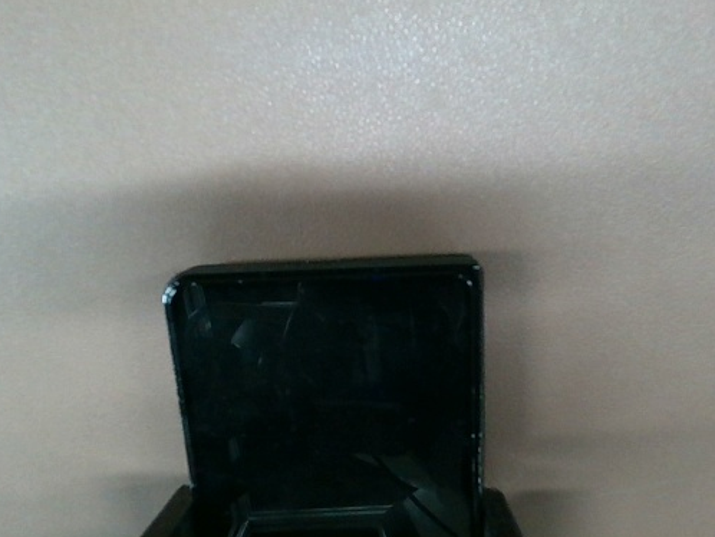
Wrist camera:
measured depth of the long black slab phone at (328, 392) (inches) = 4.9
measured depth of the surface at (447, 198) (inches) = 4.9
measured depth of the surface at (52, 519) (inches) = 5.8
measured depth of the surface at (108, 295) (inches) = 5.3
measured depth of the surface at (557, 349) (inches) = 5.1
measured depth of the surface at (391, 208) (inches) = 5.0
